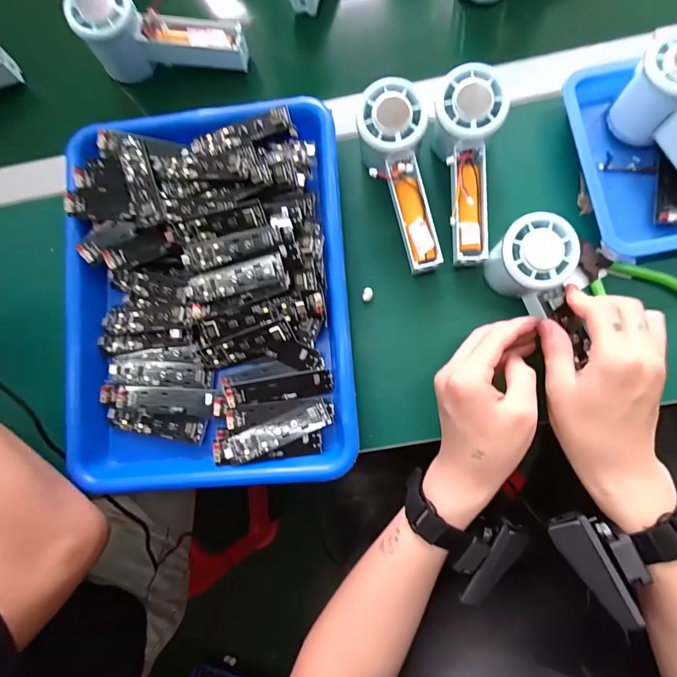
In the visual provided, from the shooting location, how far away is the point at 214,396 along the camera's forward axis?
351 mm

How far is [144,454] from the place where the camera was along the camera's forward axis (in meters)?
0.36

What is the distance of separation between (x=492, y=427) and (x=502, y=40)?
2.562 feet

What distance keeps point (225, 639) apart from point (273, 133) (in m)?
1.21

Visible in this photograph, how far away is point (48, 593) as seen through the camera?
10.99 inches

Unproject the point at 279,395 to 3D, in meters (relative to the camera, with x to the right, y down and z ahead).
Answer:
(-0.051, 0.051, 0.341)

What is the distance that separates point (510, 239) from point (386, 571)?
0.918 ft

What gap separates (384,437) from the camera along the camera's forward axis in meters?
0.34

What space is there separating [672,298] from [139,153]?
49.6cm

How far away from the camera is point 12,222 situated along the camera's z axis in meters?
0.49

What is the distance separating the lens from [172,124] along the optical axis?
372 millimetres

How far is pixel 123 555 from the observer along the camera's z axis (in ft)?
1.69

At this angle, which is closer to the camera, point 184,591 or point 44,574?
point 44,574

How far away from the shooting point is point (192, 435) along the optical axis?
0.35 meters

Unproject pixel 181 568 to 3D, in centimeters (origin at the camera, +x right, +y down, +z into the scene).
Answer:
(-23.5, 34.7, 58.3)

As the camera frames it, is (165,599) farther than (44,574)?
Yes

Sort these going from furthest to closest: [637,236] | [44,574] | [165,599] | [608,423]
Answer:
[165,599] > [637,236] > [44,574] > [608,423]

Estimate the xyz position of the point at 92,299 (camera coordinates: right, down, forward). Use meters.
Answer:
(-0.225, -0.035, 0.369)

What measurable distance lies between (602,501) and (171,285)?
38.8 centimetres

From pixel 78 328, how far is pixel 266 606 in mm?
1089

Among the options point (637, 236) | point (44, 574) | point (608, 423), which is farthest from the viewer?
point (637, 236)

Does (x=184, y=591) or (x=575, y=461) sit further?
(x=184, y=591)

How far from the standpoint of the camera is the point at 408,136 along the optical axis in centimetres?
31.7
